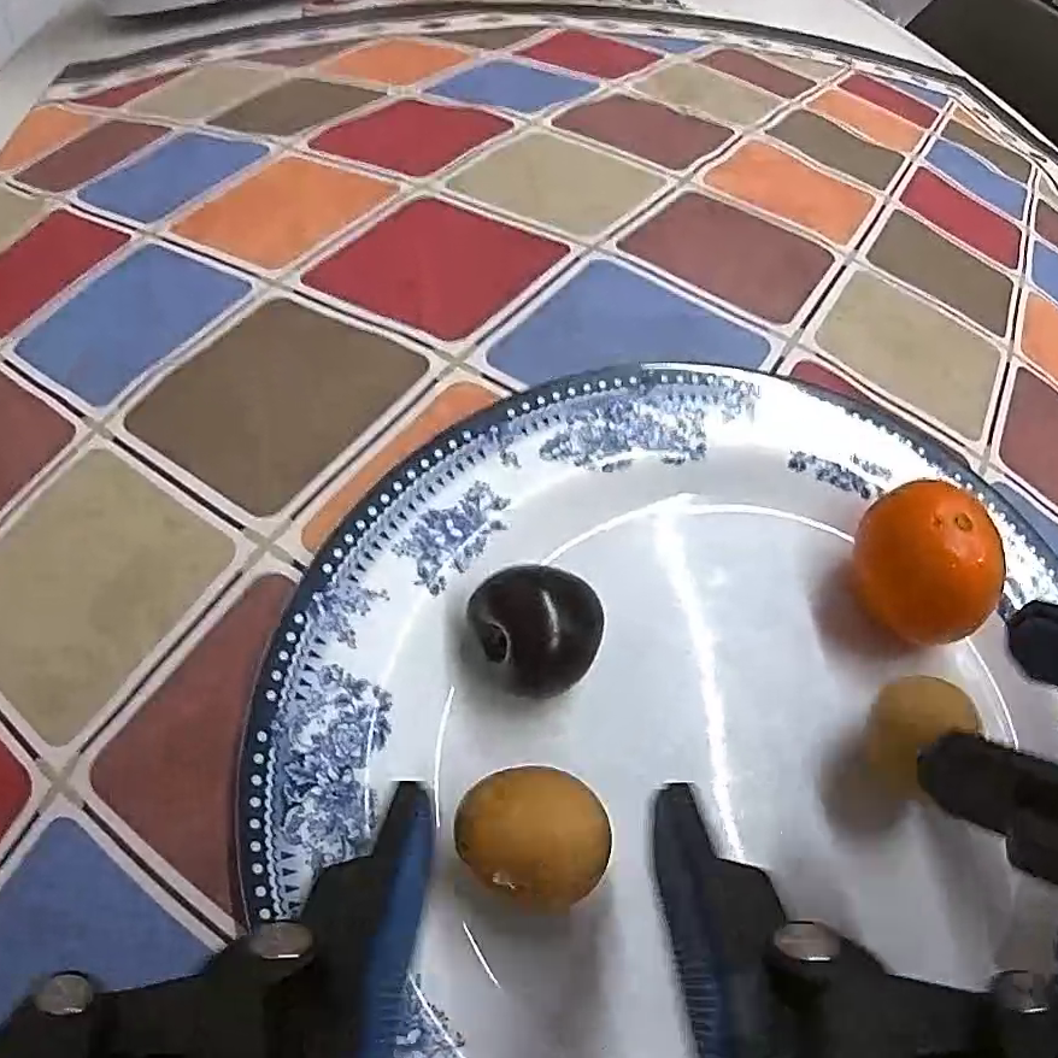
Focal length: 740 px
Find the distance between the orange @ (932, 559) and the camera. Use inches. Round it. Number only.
6
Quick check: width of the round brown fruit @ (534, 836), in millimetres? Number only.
25
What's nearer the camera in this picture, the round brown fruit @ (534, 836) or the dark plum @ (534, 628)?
round brown fruit
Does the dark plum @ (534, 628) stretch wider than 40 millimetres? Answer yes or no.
No.
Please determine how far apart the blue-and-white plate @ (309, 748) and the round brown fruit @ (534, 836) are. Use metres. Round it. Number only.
0.05
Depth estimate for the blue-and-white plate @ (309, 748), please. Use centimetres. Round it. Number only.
14
